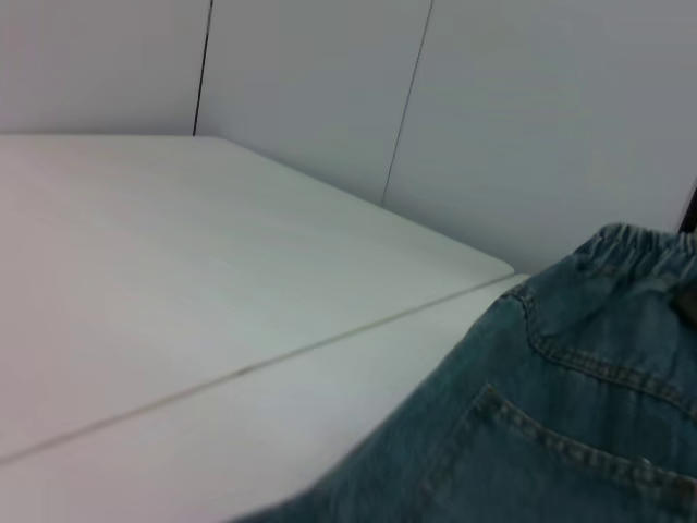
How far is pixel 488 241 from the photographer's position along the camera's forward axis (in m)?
0.875

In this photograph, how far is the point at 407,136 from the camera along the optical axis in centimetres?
92.2

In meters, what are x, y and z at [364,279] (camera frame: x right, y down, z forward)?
(0.023, 0.015, 0.665)

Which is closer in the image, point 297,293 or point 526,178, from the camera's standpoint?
point 297,293

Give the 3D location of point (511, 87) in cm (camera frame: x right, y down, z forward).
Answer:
(21.0, -21.9, 82.5)

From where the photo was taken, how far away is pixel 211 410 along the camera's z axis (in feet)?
1.345

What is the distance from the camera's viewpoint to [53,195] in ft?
2.310

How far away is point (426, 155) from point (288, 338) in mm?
473

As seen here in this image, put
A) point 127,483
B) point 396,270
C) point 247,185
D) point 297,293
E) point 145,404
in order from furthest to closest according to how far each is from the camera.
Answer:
point 247,185
point 396,270
point 297,293
point 145,404
point 127,483

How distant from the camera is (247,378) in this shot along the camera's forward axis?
45.1 cm

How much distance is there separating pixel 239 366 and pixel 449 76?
559 millimetres

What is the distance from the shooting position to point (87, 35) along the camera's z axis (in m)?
0.888

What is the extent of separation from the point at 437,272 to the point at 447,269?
0.076 ft

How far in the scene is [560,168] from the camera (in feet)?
2.641

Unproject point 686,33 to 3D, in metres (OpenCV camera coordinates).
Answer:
(0.363, -0.244, 0.704)

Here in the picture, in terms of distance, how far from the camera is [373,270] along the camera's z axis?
0.693 meters

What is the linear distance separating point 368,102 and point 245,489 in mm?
701

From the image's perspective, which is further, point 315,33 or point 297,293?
point 315,33

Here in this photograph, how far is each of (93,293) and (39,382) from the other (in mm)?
129

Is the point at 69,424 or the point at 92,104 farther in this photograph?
the point at 92,104

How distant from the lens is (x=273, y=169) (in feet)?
3.327

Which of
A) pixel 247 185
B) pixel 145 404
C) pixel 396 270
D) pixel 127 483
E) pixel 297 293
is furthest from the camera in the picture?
pixel 247 185

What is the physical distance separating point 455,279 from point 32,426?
0.466 m
